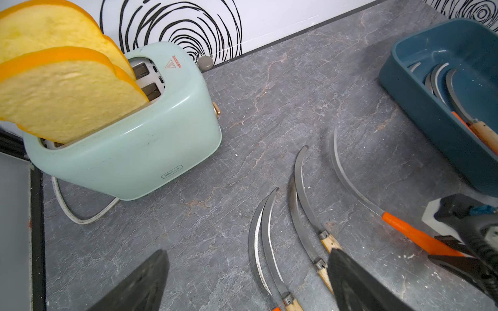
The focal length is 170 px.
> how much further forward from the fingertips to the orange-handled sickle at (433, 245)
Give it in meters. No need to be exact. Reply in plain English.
Ignoring sideways offset, the orange-handled sickle at (433, 245) is ahead of the fingertips along the gripper's pointing direction by 0.12 m.
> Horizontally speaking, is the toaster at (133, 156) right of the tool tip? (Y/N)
N.
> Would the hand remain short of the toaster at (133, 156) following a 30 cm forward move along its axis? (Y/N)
N.
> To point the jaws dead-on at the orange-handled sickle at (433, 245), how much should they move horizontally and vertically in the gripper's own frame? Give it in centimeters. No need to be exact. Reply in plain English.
The alignment correction needed for the orange-handled sickle at (433, 245) in the tool frame is 28 cm right and 14 cm down.
